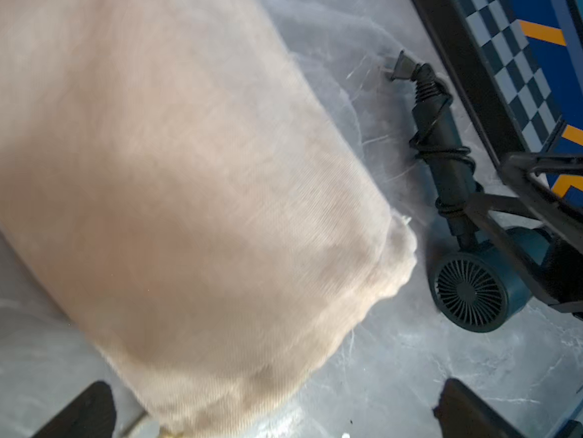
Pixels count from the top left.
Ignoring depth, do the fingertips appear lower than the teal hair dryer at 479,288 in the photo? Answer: Yes
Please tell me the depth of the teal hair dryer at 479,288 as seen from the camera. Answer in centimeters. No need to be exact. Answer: 28cm
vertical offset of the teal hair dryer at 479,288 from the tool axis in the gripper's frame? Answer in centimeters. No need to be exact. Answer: Down: 10cm
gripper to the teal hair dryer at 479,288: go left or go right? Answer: Right
